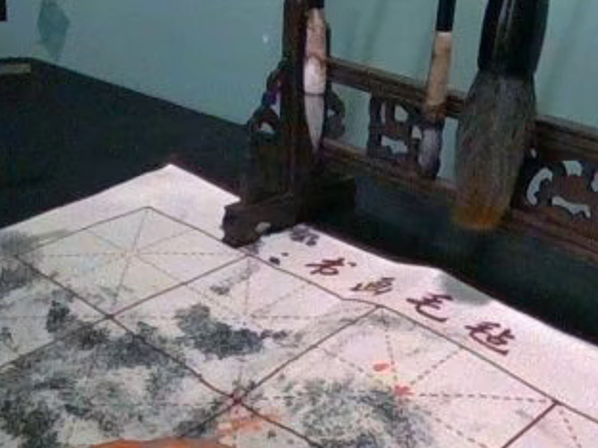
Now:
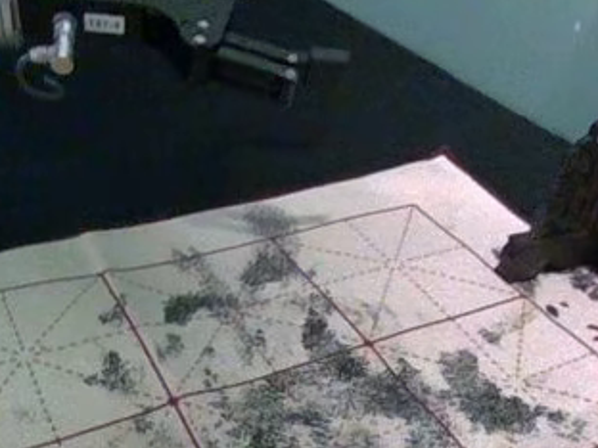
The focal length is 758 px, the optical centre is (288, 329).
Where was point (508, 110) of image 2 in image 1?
[231, 122]
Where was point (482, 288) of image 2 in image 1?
[211, 256]
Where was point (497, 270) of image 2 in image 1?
[224, 240]
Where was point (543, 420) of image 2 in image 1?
[269, 340]
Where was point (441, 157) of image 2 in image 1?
[170, 166]
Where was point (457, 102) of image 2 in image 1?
[184, 123]
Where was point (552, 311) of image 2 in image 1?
[274, 260]
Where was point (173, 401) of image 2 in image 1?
out of view
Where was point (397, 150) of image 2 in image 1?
[130, 168]
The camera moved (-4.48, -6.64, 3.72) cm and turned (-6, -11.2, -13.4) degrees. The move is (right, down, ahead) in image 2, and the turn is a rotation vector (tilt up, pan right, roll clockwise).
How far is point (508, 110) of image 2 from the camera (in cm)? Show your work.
Same point in image 1: (231, 122)
Lens distortion: small
Without the rotation = (231, 122) rotated by (6, 11.2, 13.4) degrees = (441, 41)
Shift in y = 41 - 110 = -69 px
Pixels from centre = 41 - 329 = -288 px
Depth = (focal length * move down - pixels from centre * move ahead) / shift = (758 * (-6.64) - (-288) * 3.72) / (-69) = (-5033.12 - (-1071.36)) / (-69) = -3961.76 / (-69) = 57.4 cm
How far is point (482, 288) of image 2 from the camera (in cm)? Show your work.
Same point in image 1: (211, 256)
Lens distortion: small
Without the rotation = (211, 256) rotated by (6, 11.2, 13.4) degrees = (387, 176)
Shift in y = 176 - 288 = -112 px
Pixels from centre = 176 - 329 = -153 px
Depth = (focal length * move down - pixels from centre * move ahead) / shift = (758 * (-6.64) - (-153) * 3.72) / (-112) = (-5033.12 - (-569.16)) / (-112) = -4463.96 / (-112) = 39.9 cm
